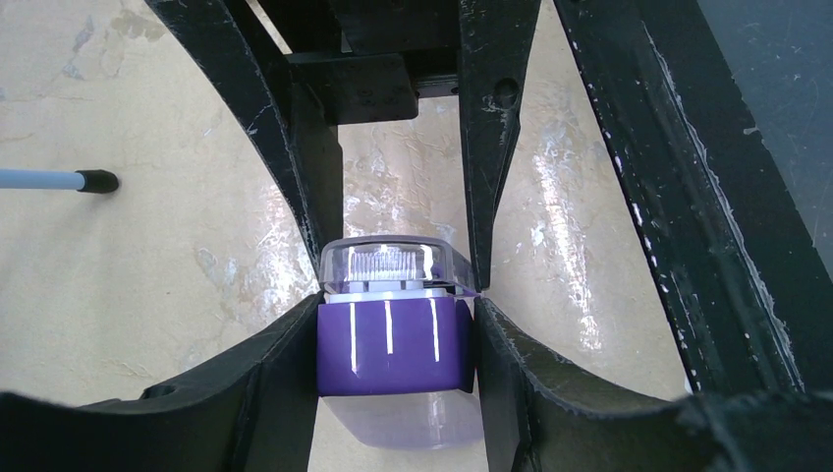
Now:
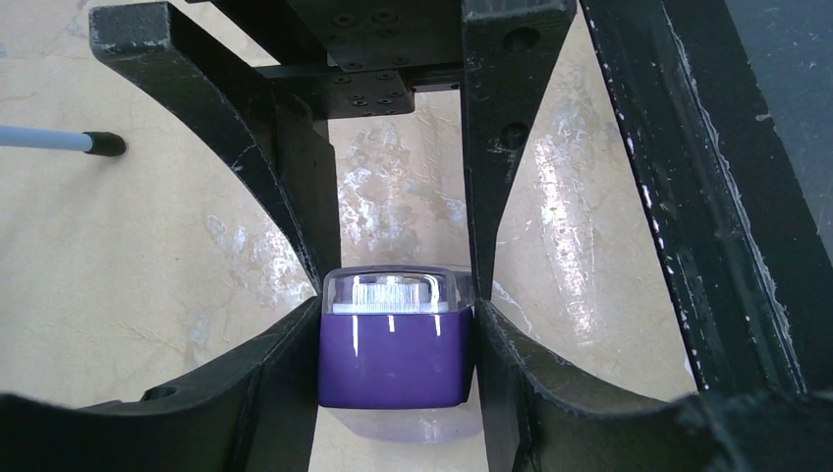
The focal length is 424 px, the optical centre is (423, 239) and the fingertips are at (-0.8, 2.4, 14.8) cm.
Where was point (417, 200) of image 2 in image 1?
[407, 226]
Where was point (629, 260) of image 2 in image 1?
[622, 279]
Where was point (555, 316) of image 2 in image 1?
[549, 338]
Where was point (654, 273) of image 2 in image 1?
[649, 292]
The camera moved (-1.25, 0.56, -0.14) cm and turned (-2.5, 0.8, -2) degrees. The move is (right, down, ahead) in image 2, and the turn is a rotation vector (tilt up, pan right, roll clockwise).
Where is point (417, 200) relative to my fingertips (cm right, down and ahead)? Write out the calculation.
Same point in image 1: (407, 226)
Lens distortion: small, but the shift is too small to rely on once the turn is undone
Depth by eye ≈ 32.8 cm
Right of the camera = (x - centre x) * depth / focal length = (417 - 423) * 32.8 / 424 = -0.5 cm
Down from the camera = (y - centre y) * depth / focal length = (200 - 239) * 32.8 / 424 = -3.0 cm
Offset = (right, down, depth) - fingertips = (-0.5, -3.0, 32.8) - (-0.8, 2.4, 14.8) = (0.3, -5.4, 18.0) cm
Between the fingers? no
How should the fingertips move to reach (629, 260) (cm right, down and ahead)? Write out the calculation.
Same point in image 1: (622, 279)
Lens distortion: small
With the camera's turn undone = (622, 279) rotated by (2.5, -0.8, 2) degrees = (613, 267)
Shift in x = 613 - 629 = -16 px
Pixels from centre = 613 - 423 = 190 px
Depth = (focal length * move right - pixels from centre * move ahead) / shift = (424 * (-1.25) - 190 * (-0.14)) / (-16) = (-530 - (-26.6)) / (-16) = -503.4 / (-16) = 31.5 cm
Right of the camera ≈ 15.4 cm
Down from the camera ≈ 1.5 cm
Offset = (right, down, depth) - fingertips = (15.4, 1.5, 31.5) - (-0.8, 2.4, 14.8) = (16.2, -0.9, 16.7) cm
Between the fingers? no
